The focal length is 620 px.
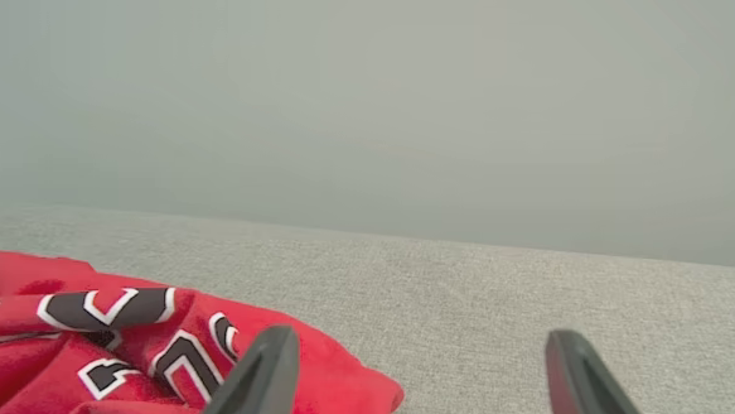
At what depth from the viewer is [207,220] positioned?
0.478 m

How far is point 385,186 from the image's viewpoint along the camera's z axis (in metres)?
0.659

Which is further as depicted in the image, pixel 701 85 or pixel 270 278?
pixel 701 85

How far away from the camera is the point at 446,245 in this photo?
0.449m

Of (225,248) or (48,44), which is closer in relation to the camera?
(225,248)

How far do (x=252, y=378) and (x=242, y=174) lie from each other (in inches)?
24.56

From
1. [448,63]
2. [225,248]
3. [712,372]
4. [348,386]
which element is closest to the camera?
[348,386]

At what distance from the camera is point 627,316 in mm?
352

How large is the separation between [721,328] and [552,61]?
30.0 centimetres

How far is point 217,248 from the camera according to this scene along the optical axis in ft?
1.400

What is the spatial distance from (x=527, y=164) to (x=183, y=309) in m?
0.452

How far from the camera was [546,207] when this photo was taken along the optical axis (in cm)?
61.7

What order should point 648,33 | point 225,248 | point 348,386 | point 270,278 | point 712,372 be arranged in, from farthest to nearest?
point 648,33 → point 225,248 → point 270,278 → point 712,372 → point 348,386

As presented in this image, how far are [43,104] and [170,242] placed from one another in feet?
1.356

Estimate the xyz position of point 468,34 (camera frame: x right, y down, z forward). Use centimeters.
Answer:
(9.1, -15.3, 57.3)

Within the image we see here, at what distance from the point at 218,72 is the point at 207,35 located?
0.118 feet

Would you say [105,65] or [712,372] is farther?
[105,65]

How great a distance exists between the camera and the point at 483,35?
570 millimetres

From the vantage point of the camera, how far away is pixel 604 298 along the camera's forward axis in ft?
1.222

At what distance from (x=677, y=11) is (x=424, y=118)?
23.6cm

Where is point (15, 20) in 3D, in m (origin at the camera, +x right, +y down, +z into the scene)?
(-0.378, -0.198, 0.704)

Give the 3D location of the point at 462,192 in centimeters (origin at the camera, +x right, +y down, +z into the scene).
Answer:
(9.8, -1.4, 63.6)

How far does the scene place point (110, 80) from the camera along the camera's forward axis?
0.702 metres
